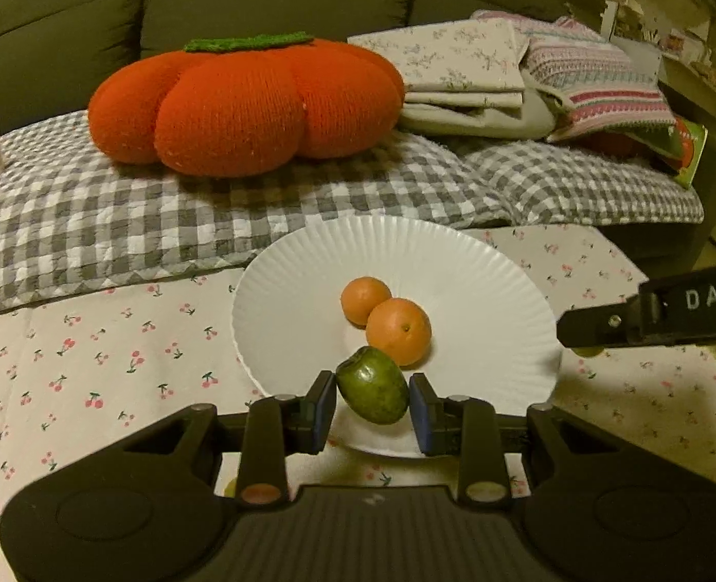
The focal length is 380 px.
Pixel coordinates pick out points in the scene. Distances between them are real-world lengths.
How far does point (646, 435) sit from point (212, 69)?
452 millimetres

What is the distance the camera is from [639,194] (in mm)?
479

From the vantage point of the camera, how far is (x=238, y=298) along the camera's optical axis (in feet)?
0.76

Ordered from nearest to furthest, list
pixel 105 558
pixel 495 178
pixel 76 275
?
pixel 105 558
pixel 76 275
pixel 495 178

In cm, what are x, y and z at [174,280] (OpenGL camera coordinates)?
(-15.1, 0.8, -29.1)

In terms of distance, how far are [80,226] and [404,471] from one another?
12.43 inches

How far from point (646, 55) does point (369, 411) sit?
152.2 cm

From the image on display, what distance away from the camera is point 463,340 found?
0.855ft

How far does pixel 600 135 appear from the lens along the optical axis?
1.743ft

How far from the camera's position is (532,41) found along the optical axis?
50.5 centimetres

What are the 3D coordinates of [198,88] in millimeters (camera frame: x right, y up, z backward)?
(-130, 162, -259)

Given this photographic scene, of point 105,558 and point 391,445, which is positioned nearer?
point 105,558

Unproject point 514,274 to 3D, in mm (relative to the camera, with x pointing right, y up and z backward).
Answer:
(119, 13, -277)

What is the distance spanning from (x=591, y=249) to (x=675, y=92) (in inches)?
50.60

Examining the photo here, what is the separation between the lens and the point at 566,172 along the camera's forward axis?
1.468 feet

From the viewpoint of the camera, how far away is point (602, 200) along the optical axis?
0.44 m

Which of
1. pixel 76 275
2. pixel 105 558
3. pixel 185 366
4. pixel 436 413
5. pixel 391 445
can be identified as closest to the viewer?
pixel 105 558

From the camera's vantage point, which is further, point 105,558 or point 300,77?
point 300,77

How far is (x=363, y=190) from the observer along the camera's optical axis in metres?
0.35

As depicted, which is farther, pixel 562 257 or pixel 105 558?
pixel 562 257

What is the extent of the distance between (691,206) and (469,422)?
31.46 inches

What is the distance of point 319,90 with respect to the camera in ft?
0.97

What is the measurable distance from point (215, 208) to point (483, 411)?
0.28 m
